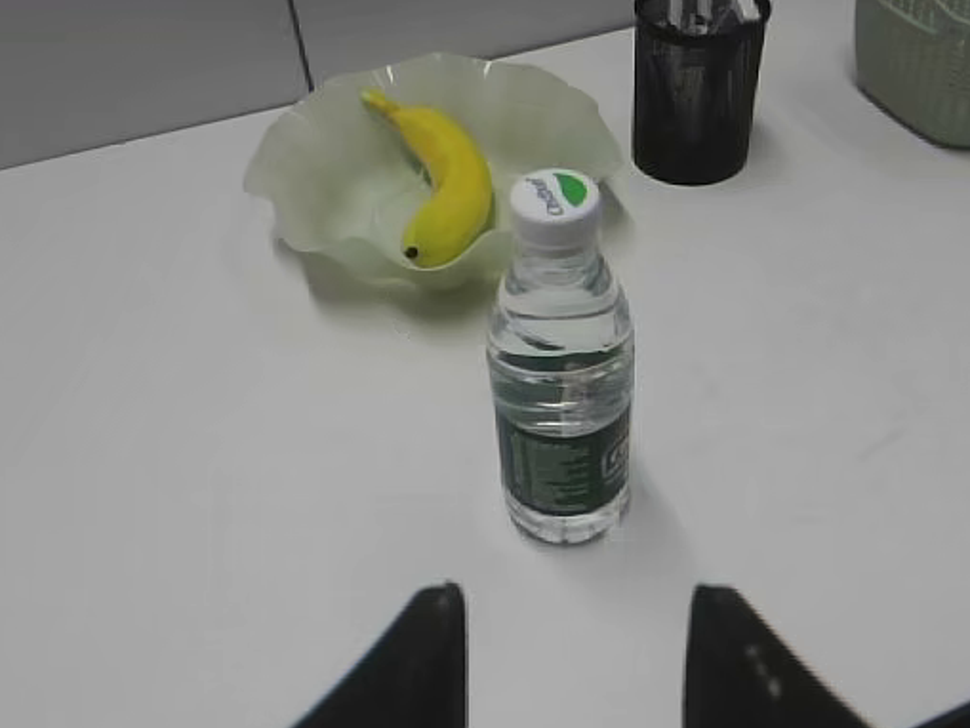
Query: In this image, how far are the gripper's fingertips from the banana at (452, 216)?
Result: 42.4 cm
